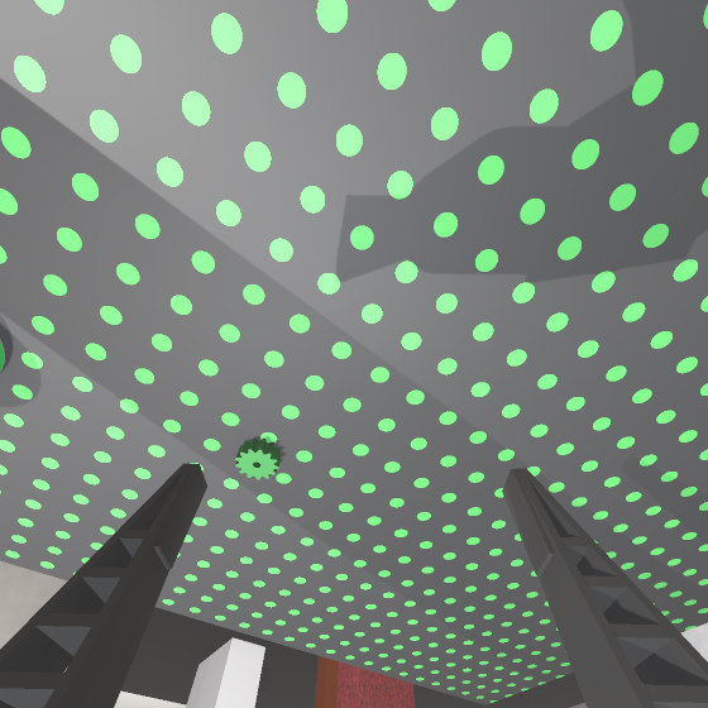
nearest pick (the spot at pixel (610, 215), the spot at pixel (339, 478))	the spot at pixel (610, 215)
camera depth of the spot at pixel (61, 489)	33.4 centimetres
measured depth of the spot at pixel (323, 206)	20.5 centimetres
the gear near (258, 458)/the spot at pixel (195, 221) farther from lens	the gear near (258, 458)
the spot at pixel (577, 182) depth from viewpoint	19.8 centimetres
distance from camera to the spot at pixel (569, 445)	30.4 centimetres
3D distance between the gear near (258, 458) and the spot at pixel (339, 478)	8.2 centimetres
